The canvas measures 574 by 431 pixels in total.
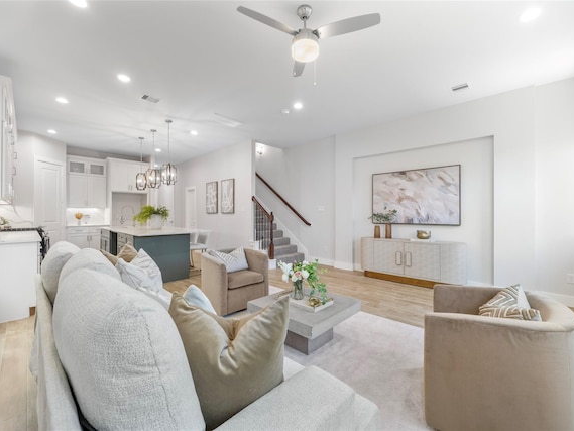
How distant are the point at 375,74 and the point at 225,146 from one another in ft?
14.6

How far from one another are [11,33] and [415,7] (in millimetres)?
3722

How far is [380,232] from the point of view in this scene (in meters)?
5.12

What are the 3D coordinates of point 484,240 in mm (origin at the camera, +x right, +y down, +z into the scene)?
(3072, 391, 4075)

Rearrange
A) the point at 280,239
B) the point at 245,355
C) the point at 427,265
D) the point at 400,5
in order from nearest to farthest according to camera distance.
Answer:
the point at 245,355 → the point at 400,5 → the point at 427,265 → the point at 280,239

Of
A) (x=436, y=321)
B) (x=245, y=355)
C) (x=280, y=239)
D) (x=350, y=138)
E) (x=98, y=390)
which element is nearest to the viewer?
(x=98, y=390)

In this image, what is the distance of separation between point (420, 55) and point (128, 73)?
3.39m

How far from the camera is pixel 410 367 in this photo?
2.12m

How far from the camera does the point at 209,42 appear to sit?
8.71 feet

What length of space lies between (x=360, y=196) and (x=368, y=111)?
1735 mm

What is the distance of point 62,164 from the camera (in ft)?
20.8

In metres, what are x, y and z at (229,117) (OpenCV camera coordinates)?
(-1.03, -1.76, 4.74)

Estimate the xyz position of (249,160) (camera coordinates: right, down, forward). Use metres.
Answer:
(-0.87, -1.28, 6.18)

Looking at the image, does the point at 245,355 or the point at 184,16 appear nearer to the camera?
the point at 245,355

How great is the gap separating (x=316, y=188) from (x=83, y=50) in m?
4.70

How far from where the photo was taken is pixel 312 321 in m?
2.11

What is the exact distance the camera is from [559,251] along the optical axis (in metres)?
3.48

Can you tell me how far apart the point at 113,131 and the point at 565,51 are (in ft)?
23.6

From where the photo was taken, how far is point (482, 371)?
1349 millimetres

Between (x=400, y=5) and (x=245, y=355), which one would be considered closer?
(x=245, y=355)

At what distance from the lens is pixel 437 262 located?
4.18 metres

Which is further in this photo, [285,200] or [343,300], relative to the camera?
[285,200]

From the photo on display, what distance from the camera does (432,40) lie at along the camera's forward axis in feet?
8.60
